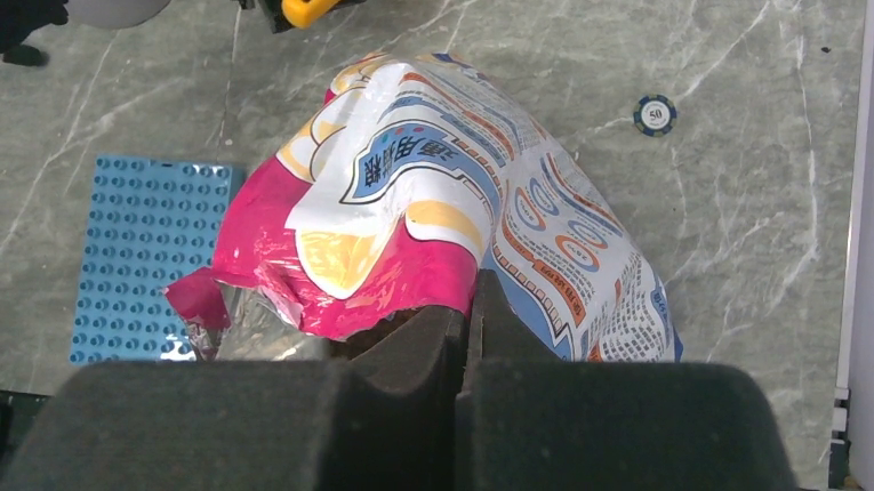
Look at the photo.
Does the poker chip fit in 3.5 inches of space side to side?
yes
